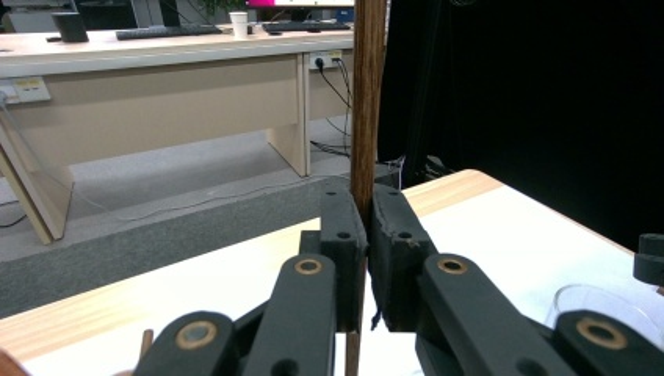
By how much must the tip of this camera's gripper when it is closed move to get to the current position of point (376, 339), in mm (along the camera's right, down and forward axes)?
(37, 148, 235)

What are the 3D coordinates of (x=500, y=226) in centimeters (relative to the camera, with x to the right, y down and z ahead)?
(25.5, 5.7, 51.1)

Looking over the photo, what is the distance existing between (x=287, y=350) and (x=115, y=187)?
214.4cm

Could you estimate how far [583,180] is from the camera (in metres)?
1.120

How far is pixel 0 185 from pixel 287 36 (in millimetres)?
1729

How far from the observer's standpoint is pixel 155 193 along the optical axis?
179.3 centimetres

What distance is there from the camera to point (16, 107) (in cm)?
117.5

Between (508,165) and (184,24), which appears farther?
(184,24)

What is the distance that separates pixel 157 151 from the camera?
7.287 ft

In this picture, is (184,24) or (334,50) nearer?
(334,50)

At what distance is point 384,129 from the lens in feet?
5.481

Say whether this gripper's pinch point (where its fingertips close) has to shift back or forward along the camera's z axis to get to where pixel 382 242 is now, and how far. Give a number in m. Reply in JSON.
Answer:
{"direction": "back", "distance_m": 0.028}

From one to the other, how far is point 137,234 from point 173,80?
2.273 ft

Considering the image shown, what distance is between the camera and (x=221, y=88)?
4.872 ft

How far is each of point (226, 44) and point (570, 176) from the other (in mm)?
1391

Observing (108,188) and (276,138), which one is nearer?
(108,188)

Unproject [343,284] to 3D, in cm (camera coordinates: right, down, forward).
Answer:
(0.3, 2.3, 8.2)

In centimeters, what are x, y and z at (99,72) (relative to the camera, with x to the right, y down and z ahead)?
(-85.2, -42.6, 123.8)

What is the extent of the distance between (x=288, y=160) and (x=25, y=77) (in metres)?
1.241

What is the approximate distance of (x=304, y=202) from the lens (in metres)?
1.739

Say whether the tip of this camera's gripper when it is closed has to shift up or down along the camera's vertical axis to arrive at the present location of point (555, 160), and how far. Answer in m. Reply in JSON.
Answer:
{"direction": "up", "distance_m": 0.106}

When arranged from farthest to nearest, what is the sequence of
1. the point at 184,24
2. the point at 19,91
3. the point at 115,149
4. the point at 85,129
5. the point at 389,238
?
the point at 184,24 > the point at 115,149 > the point at 85,129 > the point at 19,91 > the point at 389,238

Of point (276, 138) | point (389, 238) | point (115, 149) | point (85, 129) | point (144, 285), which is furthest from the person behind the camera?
point (276, 138)

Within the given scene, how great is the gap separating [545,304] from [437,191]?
275 mm

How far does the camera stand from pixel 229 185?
73.82 inches

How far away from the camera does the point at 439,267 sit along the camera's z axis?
0.072 meters

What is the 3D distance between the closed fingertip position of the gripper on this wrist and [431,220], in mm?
434
